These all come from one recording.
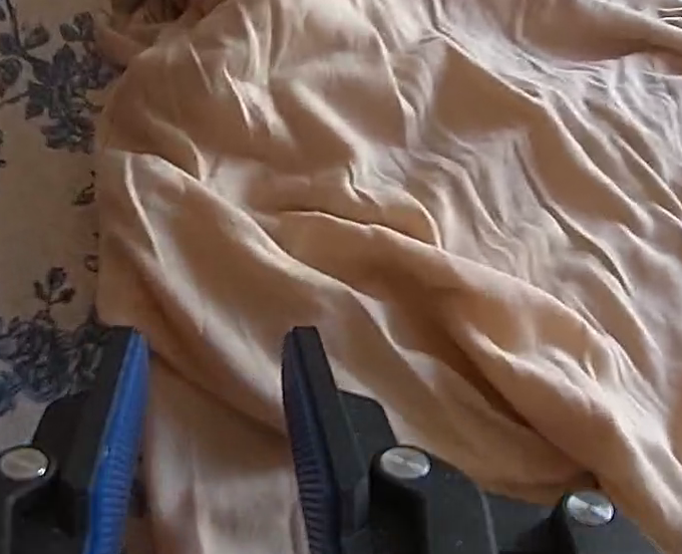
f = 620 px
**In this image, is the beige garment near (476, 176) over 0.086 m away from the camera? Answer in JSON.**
{"value": true}

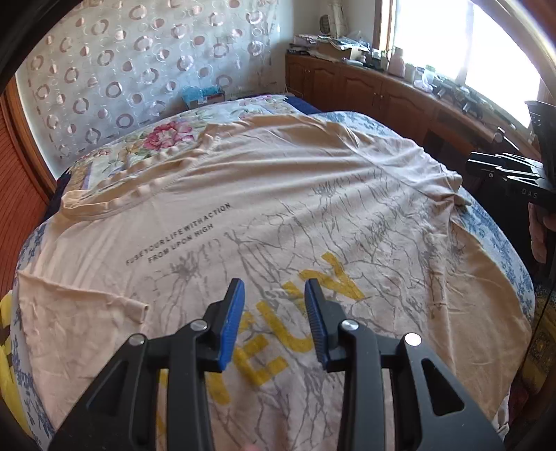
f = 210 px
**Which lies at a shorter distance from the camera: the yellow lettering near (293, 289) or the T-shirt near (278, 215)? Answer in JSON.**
{"value": "yellow lettering"}

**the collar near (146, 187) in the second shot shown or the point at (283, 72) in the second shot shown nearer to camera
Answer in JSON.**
{"value": "collar near (146, 187) in the second shot shown"}

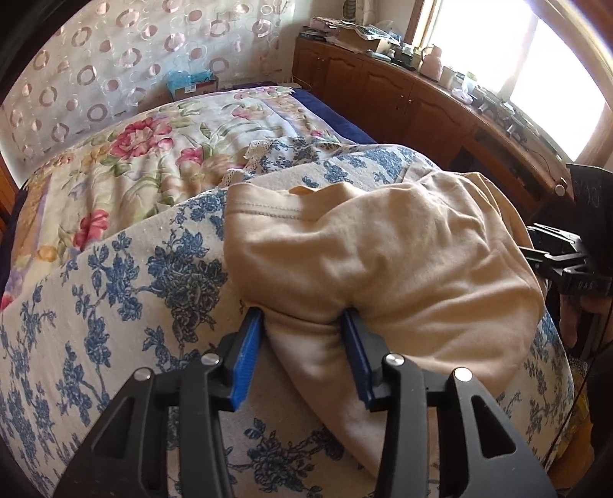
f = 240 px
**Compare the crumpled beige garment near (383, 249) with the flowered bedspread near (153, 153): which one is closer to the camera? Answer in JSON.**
{"value": "crumpled beige garment"}

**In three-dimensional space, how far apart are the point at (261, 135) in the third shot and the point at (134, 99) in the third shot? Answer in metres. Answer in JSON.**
{"value_m": 1.255}

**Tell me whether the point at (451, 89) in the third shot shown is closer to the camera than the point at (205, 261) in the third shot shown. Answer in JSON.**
{"value": false}

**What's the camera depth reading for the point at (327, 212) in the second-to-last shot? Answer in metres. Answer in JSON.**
{"value_m": 0.186}

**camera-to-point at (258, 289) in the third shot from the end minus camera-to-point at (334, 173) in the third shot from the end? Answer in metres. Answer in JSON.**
{"value_m": -0.026}

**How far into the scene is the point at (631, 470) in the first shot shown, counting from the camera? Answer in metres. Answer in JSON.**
{"value_m": 0.137}

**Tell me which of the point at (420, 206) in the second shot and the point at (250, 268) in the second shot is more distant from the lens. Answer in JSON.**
{"value": "point at (420, 206) in the second shot"}

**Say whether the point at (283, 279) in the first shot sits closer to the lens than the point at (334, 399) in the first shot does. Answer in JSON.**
{"value": false}

